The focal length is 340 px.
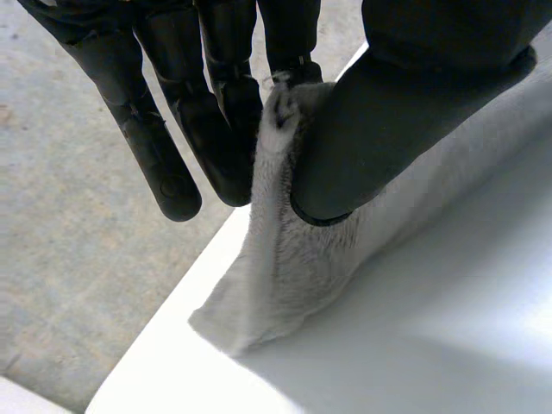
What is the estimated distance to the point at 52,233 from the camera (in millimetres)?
571

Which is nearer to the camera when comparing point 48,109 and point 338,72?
point 48,109

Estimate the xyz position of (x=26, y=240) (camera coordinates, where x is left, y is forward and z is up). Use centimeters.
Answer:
(41.4, 55.4, -5.0)

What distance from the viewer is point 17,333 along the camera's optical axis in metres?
0.54

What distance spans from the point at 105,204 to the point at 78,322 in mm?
207

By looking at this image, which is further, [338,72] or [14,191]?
[338,72]

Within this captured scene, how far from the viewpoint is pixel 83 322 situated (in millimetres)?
579

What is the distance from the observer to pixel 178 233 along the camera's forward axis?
0.67m

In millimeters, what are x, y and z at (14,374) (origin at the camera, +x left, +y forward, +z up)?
(415, 532, -261)

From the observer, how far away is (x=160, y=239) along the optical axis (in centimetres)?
65.0

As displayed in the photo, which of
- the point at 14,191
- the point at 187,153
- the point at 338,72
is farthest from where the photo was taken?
the point at 338,72

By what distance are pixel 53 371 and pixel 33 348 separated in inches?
1.95

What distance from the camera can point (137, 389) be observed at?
17.82 inches

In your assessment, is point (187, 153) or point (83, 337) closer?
point (83, 337)

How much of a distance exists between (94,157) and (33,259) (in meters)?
0.20

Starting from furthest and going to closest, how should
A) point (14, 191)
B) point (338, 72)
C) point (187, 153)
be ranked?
1. point (338, 72)
2. point (187, 153)
3. point (14, 191)

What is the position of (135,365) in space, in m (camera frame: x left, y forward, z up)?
(0.218, 0.519, -0.240)

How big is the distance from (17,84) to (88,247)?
0.982 ft

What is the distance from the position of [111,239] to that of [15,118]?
253 mm

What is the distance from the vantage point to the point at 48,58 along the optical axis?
1.941ft

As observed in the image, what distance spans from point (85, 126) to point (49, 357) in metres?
0.40

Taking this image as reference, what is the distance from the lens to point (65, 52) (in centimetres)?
60.4

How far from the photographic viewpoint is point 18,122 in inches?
22.19
